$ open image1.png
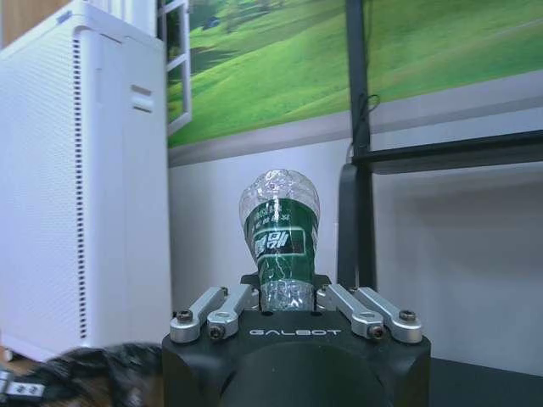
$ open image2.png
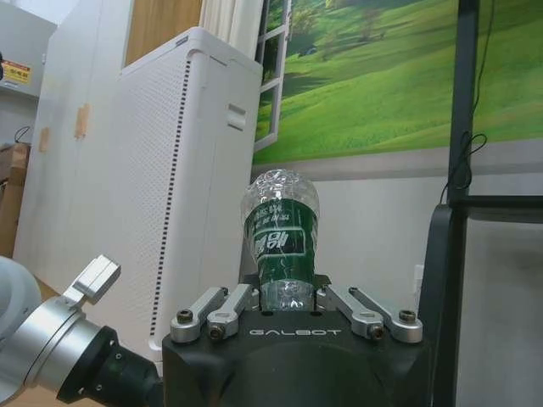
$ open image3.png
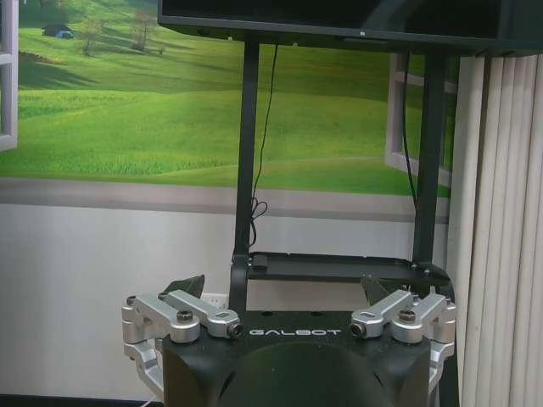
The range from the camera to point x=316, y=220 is 42 inches.
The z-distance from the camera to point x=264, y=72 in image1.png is 46 inches.
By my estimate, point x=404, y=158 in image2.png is 40 inches from the camera.
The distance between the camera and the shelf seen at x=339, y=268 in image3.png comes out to 33 inches.
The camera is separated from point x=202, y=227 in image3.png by 42 inches.
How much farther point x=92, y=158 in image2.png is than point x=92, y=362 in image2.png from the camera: 47 inches.
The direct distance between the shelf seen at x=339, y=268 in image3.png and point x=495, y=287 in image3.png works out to 18 inches.
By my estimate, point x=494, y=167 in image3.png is 36 inches from the camera.
